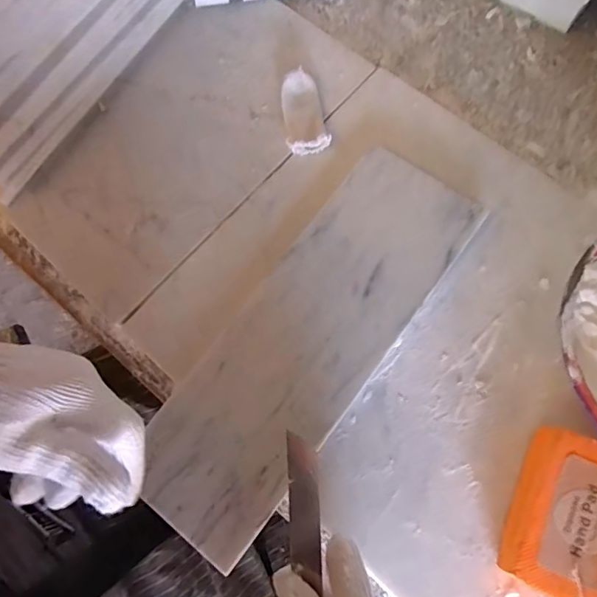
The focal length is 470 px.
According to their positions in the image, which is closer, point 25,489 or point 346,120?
point 25,489

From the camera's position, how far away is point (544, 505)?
11.05 inches

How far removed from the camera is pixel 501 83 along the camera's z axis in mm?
411

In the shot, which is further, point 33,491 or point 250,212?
point 250,212

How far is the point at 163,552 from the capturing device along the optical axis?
0.377 metres

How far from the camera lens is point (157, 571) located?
14.48 inches

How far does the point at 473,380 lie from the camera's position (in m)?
0.329

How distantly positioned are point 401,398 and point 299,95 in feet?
0.833

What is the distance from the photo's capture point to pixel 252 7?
42.7cm

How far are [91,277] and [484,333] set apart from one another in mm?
299

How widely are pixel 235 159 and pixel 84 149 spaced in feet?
0.430

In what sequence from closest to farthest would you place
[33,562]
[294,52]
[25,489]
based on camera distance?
[25,489], [33,562], [294,52]

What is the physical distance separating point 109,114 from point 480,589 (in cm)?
45.0

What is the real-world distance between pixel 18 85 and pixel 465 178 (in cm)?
34.4

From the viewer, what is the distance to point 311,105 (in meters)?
0.390

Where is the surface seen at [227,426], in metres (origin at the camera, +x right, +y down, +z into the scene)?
(-0.047, 0.085, 0.313)

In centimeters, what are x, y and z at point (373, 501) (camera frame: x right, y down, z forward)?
(4.9, 13.3, 30.9)

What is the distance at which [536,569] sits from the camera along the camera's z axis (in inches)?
10.61

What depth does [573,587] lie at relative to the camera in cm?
26.6

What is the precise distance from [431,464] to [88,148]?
36.6 centimetres

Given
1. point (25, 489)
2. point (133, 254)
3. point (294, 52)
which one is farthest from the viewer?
point (294, 52)

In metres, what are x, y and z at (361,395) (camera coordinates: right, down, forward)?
(0.044, 0.067, 0.327)
